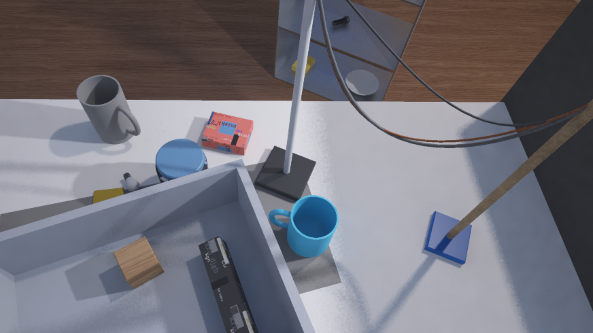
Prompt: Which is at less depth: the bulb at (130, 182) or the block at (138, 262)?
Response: The block.

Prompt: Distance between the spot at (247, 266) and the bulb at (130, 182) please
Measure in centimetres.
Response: 25.7 centimetres.

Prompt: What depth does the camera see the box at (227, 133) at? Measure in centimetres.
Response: 79.3 centimetres.

